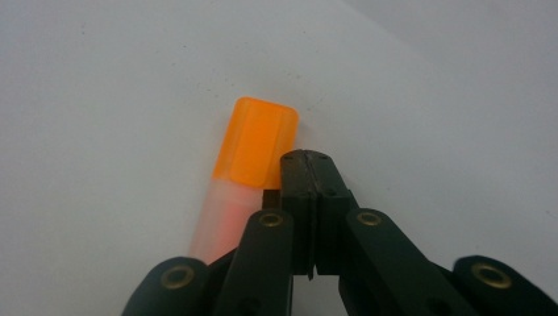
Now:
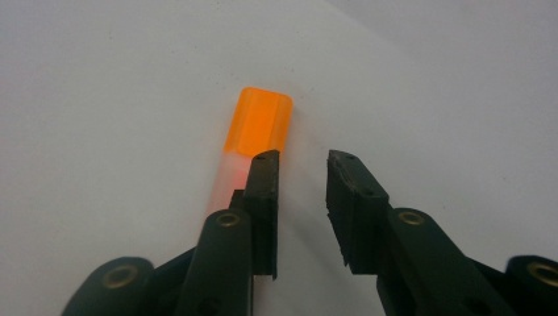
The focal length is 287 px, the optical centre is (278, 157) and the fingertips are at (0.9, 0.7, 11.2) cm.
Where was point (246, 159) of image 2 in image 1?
[240, 188]
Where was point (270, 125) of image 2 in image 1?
[271, 145]
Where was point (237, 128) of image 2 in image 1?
[230, 148]
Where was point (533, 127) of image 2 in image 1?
out of view
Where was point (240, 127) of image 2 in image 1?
[233, 146]
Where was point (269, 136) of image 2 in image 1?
[269, 158]
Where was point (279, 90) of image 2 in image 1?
[282, 101]
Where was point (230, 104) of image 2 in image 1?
[224, 117]
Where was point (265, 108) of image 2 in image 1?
[265, 123]
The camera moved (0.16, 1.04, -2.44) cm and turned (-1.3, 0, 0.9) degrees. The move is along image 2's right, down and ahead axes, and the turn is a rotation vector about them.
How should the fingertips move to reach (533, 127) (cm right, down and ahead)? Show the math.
In image 1: out of view, so can't triangulate
Estimated depth ≈ 15.9 cm
Right of the camera ≈ 14.3 cm
Down from the camera ≈ -1.7 cm
Offset = (right, down, depth) - fingertips = (14.3, -1.7, 15.9) - (0.9, 0.7, 11.2) = (13.4, -2.4, 4.7) cm
Between the fingers? no
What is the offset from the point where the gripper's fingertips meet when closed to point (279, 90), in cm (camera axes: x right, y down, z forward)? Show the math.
In image 1: (282, 101)
Lens distortion: small
Without the rotation = (282, 101) rotated by (1.3, 0, -0.9) degrees = (281, 94)
Parallax in y = 94 - 90 = 4 px, too small to triangulate
Estimated depth ≈ 15.3 cm
Right of the camera = (x - centre x) · depth / focal length = (279 - 278) · 15.3 / 287 = 0.1 cm
Down from the camera = (y - centre y) · depth / focal length = (90 - 157) · 15.3 / 287 = -3.6 cm
Offset = (right, down, depth) - fingertips = (0.1, -3.6, 15.3) - (0.9, 0.7, 11.2) = (-0.8, -4.3, 4.1) cm
Between the fingers? no
